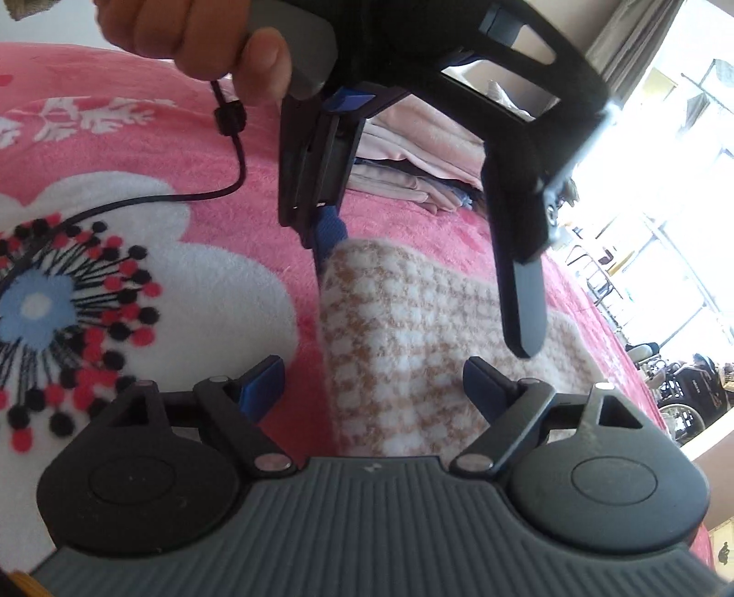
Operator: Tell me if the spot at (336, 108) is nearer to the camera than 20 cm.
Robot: Yes.
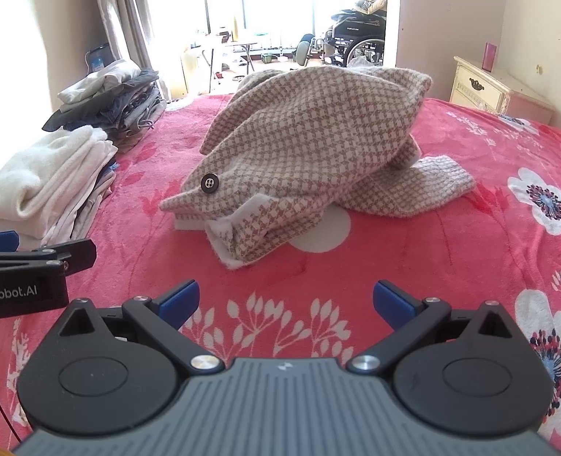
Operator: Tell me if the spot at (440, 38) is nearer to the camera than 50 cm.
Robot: No.
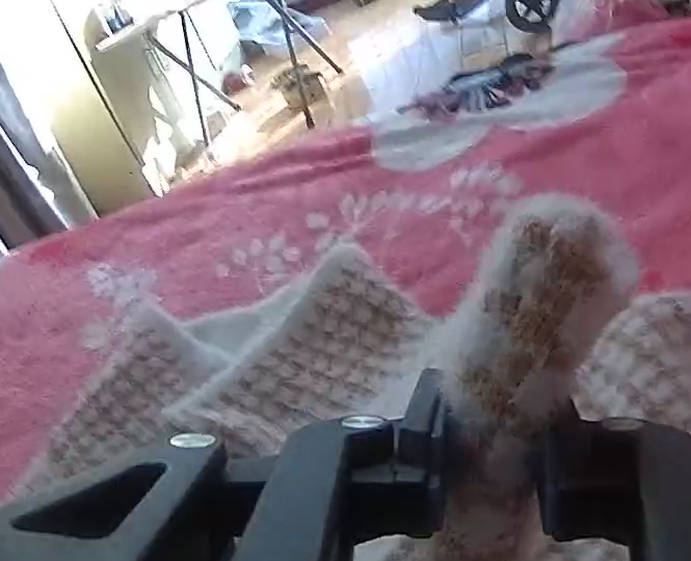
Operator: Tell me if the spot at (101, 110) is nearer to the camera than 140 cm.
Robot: No.
